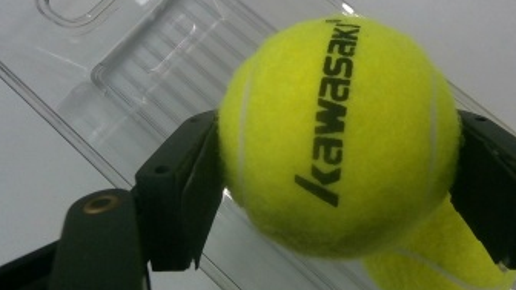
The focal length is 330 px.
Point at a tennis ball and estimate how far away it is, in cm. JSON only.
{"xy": [338, 121], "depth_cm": 5.9}
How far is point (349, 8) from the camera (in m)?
0.199
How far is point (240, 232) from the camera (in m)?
0.177
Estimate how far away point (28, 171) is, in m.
0.182
